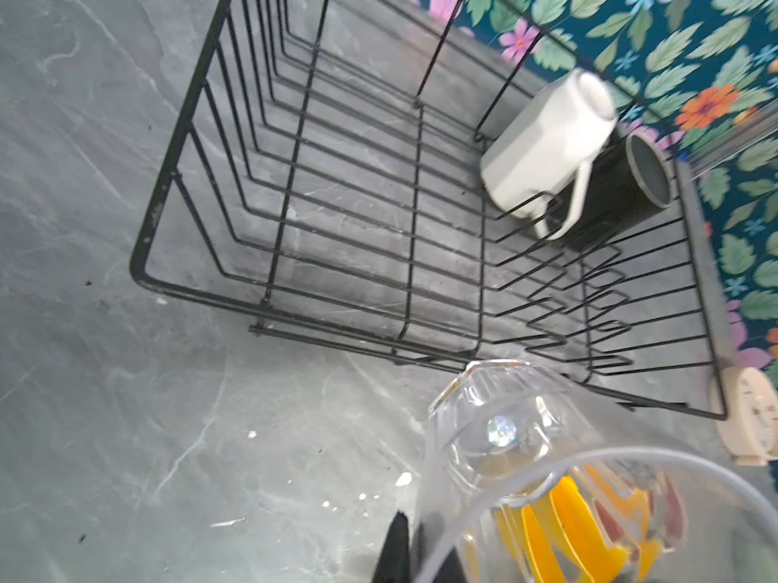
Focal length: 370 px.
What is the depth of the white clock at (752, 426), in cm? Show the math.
True span ≈ 13.3 cm
Opposite edges: (752, 368), (752, 465)
Span in pixels = 465 - 368 = 97 px
Distance from the camera = focal length * true span / span in pixels = 370 * 13.3 / 97 = 50.7 cm
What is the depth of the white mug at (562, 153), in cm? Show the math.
True span ≈ 8.5 cm
Opposite edges: (518, 115), (589, 177)
Span in pixels = sqrt((589 - 518)^2 + (177 - 115)^2) = 94 px
Distance from the camera = focal length * true span / span in pixels = 370 * 8.5 / 94 = 33.5 cm
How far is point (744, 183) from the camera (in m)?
0.692
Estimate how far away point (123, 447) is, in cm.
22.1
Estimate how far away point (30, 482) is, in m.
0.200
